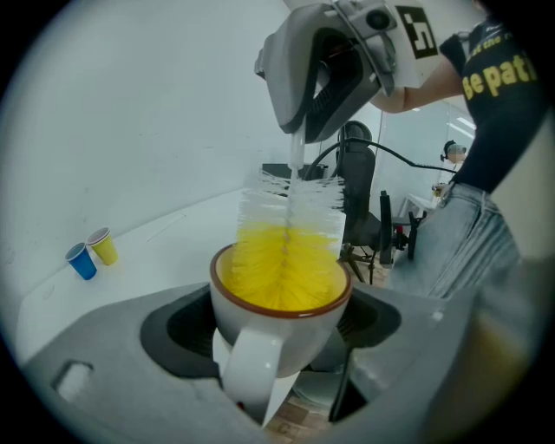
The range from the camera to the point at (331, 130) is 7.8 cm.
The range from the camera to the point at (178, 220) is 41.1 cm.
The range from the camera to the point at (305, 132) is 7.6 cm.
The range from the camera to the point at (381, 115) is 133.3 cm.
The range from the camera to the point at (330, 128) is 7.7 cm.
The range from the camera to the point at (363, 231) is 94.7 cm.
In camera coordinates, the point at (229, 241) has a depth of 34.9 cm.
